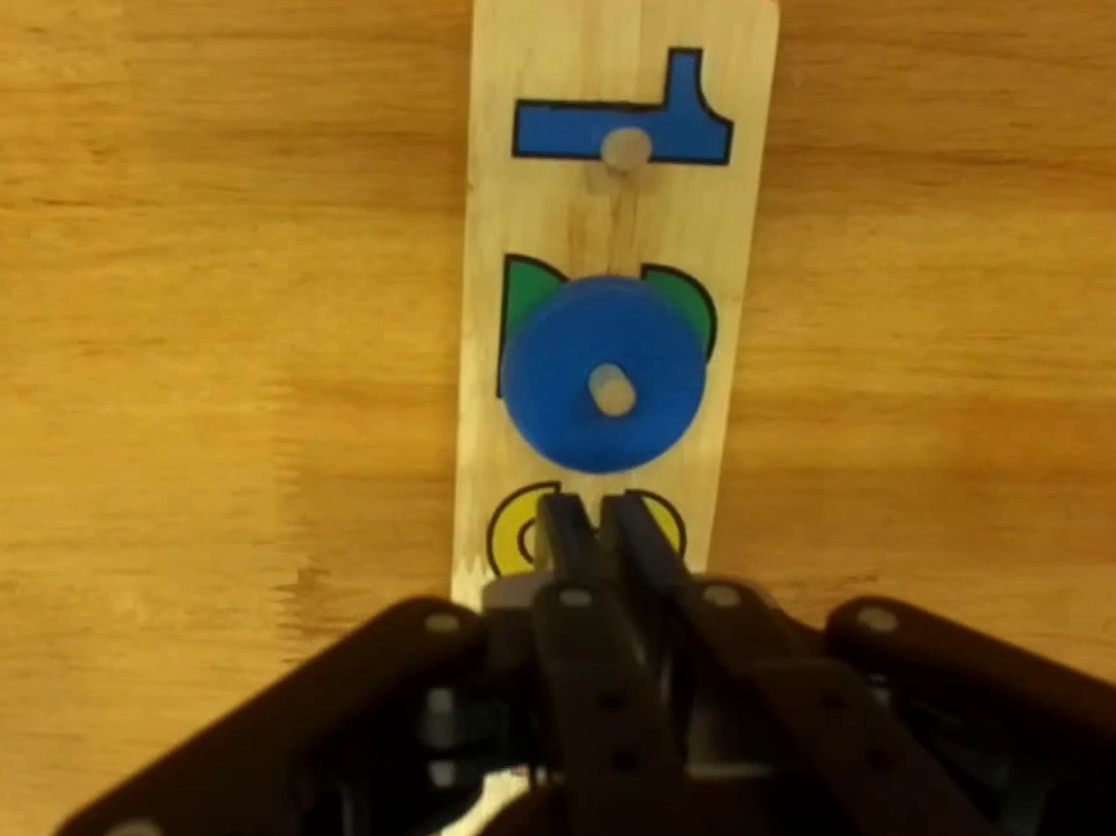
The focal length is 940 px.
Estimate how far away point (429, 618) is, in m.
0.119
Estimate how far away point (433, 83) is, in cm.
18.0
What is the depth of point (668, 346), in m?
0.169
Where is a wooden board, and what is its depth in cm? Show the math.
Location: (538, 217)
Endpoints: (462, 293), (741, 305)
Apparent span = sqrt((741 - 462)^2 + (305 - 293)^2) = 279 px
Physical span: about 5.7 cm
Distance from the camera = focal length * physical span / apparent span = 940 * 5.7 / 279 = 19.2 cm
